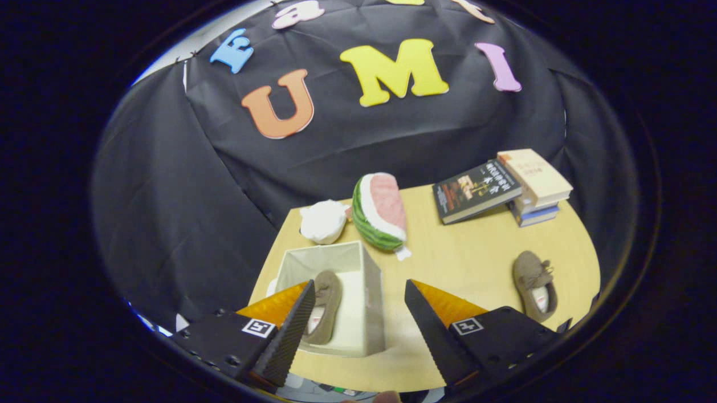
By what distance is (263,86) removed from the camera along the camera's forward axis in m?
0.56

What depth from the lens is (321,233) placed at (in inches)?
20.85

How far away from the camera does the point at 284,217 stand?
3.379 feet

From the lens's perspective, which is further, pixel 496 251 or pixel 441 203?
pixel 441 203

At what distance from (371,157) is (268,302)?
2.405 feet

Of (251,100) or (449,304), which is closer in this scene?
(449,304)

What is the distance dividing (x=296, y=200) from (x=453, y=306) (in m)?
0.95

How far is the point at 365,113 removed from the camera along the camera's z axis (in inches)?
25.16

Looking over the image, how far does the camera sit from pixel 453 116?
0.59 meters

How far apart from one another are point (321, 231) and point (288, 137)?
505 mm

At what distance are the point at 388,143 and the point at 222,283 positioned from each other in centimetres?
114.2

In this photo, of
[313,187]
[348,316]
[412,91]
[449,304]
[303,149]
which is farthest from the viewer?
[313,187]

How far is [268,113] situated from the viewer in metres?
0.65

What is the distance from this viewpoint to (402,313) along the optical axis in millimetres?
333

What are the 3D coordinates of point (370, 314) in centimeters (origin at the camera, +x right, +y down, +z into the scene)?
(1.9, 22.9, 26.4)

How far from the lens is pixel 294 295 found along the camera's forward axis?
113 millimetres

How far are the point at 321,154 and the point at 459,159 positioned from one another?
60.9 centimetres

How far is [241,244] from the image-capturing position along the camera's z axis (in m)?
0.83

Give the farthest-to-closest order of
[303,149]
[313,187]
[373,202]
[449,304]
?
[313,187] → [303,149] → [373,202] → [449,304]

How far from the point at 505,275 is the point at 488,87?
0.79 metres

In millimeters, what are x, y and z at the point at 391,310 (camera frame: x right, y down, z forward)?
(74, 290, 348)

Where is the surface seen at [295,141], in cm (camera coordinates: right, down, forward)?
(-27.7, -30.0, 73.2)

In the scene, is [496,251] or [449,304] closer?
[449,304]
